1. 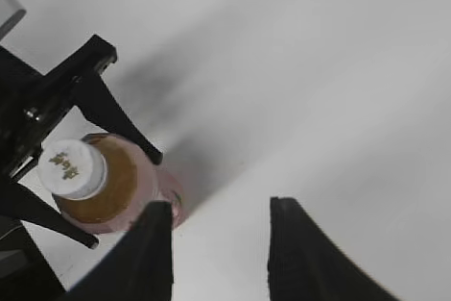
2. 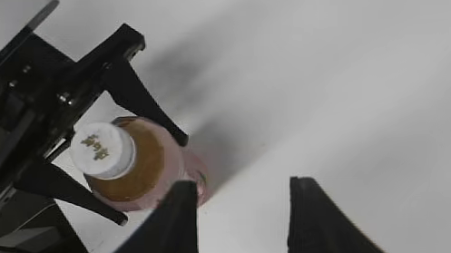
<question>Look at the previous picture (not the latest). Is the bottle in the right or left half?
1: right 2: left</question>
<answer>2</answer>
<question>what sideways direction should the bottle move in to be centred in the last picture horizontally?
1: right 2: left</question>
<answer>1</answer>
